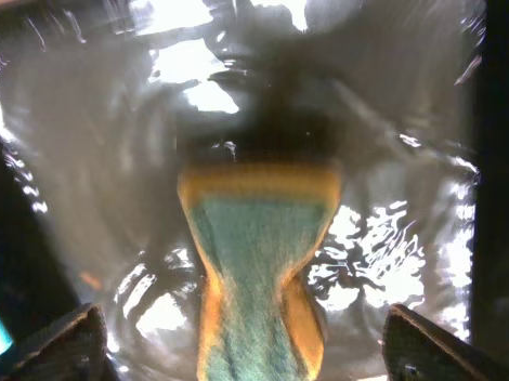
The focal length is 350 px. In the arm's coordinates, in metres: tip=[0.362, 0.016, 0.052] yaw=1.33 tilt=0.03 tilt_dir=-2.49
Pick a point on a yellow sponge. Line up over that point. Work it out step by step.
Yellow sponge: pixel (257, 270)
Where the gripper would land: (244, 256)
Gap right in the picture ≈ 0.004 m
Gap up in the picture ≈ -0.005 m
Picture right, in the arm's axes = (cos(yaw), sin(yaw)) = (cos(1.33), sin(1.33)) = (0.238, 0.971)
Picture up, in the arm's axes = (-sin(yaw), cos(yaw)) = (-0.971, 0.238)
Move = gap right × picture right + gap up × picture up = 0.004 × (0.238, 0.971) + (-0.005) × (-0.971, 0.238) = (0.006, 0.003) m
New position = tip + move = (0.362, 0.016) + (0.006, 0.003) = (0.368, 0.019) m
Length of the move = √(0.006² + 0.003²) = 0.007 m
Lined up already (within 0.02 m)? 0.007 < 0.02, so yes
